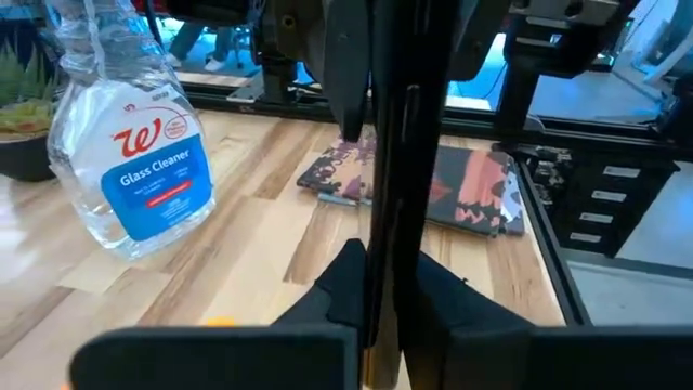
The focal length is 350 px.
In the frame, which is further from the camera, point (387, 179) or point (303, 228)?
point (303, 228)

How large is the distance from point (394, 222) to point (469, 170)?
14.33 inches

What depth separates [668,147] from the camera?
1.558ft

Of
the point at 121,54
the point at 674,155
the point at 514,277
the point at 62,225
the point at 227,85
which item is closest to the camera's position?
the point at 121,54

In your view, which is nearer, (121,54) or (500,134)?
(121,54)

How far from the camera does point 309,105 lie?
579 millimetres

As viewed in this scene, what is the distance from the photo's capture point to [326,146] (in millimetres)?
504

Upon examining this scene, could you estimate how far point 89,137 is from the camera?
262 mm

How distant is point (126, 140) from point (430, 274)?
27.9 cm

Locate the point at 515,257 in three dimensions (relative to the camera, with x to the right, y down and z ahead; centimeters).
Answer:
(15.4, 5.4, 32.4)

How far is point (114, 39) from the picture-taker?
10.01 inches

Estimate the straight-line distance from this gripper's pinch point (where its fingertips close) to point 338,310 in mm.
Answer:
47

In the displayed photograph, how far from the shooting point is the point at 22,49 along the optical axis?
40.9cm

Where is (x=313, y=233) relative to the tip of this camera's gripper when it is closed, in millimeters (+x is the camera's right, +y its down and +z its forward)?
(-46, 15, 239)

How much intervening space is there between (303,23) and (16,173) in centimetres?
44.5

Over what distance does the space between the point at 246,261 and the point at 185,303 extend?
60 millimetres

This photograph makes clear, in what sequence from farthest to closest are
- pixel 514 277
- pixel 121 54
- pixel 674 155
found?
pixel 674 155 > pixel 514 277 > pixel 121 54

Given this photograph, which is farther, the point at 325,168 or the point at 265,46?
the point at 265,46

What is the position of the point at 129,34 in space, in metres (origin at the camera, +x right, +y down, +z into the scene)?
(-0.165, -0.124, 0.260)

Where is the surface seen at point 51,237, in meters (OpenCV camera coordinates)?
(-0.285, 0.037, 0.333)

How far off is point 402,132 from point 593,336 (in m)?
0.042

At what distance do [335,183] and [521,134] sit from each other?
299mm

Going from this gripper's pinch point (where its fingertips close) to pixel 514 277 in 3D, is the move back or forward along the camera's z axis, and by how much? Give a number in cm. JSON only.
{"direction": "forward", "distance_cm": 19.5}

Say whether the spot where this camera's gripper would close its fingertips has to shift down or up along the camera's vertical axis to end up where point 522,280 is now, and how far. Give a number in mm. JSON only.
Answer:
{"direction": "down", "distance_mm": 51}

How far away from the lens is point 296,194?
0.402 metres

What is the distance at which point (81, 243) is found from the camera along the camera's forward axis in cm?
32.7

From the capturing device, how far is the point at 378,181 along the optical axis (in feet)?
0.235
